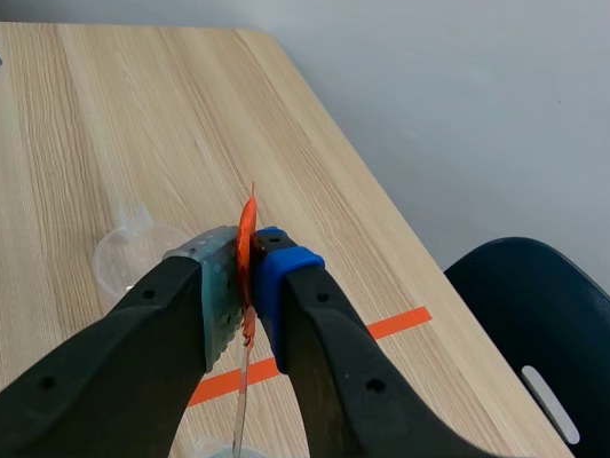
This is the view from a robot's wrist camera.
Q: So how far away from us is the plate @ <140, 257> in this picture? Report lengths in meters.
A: approx. 0.469 m
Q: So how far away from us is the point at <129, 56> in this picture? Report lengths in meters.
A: approx. 0.728 m
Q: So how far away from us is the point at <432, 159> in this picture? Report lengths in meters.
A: approx. 1.058 m
